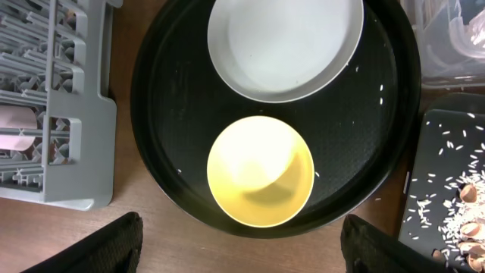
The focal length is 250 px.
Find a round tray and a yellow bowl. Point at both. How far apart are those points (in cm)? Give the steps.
Round tray: at (354, 129), depth ≈ 28.1 cm
Yellow bowl: at (260, 163), depth ≈ 30.5 cm
Gap in the image plane ≈ 11.4 cm
Depth gap = 30.5 - 28.1 = 2.4 cm
Straight-line distance = √(gap in the image plane² + depth gap²) = √(11.4² + 2.4²) = 11.6 cm
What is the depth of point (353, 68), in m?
0.28
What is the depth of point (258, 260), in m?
0.31
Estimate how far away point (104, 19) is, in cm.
36.9
